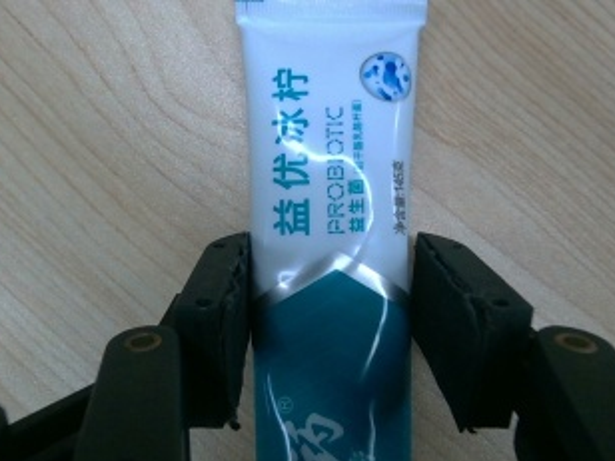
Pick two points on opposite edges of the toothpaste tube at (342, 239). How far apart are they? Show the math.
Physical size ≈ 3.0 cm
Opposite edges: (252, 239), (406, 239)
Size in pixels = 406 - 252 = 154 px
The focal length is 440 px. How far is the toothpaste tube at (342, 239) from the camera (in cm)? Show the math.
Distance from the camera = focal length · physical size / size in pixels = 440 · 3.0 / 154 = 8.6 cm
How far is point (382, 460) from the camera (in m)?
0.080
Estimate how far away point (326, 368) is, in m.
0.080
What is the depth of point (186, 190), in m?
0.113
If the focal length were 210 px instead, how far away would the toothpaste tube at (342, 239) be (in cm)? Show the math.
Distance from the camera = focal length · physical size / size in pixels = 210 · 3.0 / 154 = 4.1 cm
